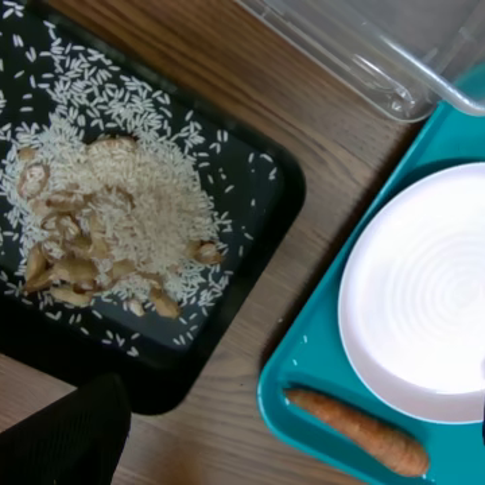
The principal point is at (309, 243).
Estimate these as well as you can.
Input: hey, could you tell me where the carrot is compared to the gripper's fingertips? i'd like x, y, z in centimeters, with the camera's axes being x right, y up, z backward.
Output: (6.0, -11.2, -21.9)
